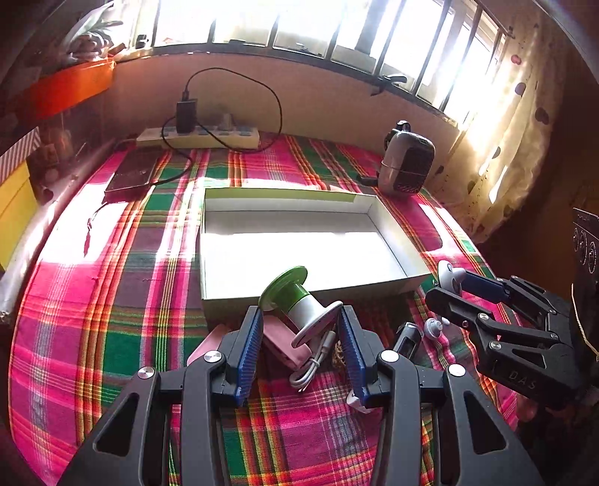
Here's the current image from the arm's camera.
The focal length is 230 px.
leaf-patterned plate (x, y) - Leaf-patterned plate not found
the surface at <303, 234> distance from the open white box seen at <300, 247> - 2.3 centimetres
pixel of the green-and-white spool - <297, 299>
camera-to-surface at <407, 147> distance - 34.5 centimetres
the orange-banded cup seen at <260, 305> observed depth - No orange-banded cup in this image
